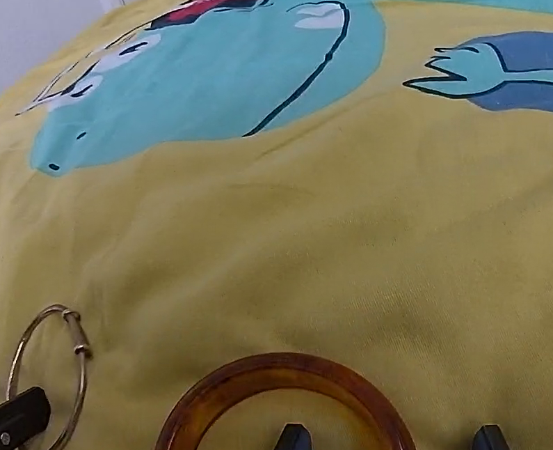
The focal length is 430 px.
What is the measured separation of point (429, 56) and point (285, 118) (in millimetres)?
94

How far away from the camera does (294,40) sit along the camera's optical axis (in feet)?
1.007

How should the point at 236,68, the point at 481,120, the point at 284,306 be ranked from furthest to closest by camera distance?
the point at 236,68, the point at 481,120, the point at 284,306

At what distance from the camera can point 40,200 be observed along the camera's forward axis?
9.97 inches

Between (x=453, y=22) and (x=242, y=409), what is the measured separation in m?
0.281

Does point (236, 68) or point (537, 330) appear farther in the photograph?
point (236, 68)

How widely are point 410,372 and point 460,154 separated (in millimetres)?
94

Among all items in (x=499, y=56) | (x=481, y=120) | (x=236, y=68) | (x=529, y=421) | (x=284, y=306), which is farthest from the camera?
(x=236, y=68)

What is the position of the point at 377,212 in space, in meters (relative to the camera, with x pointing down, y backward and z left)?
(-0.005, -0.149, -0.035)

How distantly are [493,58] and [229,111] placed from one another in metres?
0.150

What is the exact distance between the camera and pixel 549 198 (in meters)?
0.129

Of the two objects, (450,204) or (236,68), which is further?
(236,68)

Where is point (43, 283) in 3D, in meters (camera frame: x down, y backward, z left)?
(0.021, -0.192, 0.118)

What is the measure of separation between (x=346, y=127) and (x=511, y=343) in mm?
123

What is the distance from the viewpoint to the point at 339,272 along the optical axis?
13.6cm

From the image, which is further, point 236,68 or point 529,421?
point 236,68

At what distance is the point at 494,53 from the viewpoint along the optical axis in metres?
0.216

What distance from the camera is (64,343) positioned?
16.0 cm

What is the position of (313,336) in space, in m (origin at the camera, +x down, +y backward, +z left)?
(0.032, -0.123, -0.011)

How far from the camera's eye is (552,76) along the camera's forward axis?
18.7cm

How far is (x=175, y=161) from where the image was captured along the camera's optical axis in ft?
0.705

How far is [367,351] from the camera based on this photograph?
4.49 inches

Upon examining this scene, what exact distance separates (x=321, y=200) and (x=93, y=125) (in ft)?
0.763
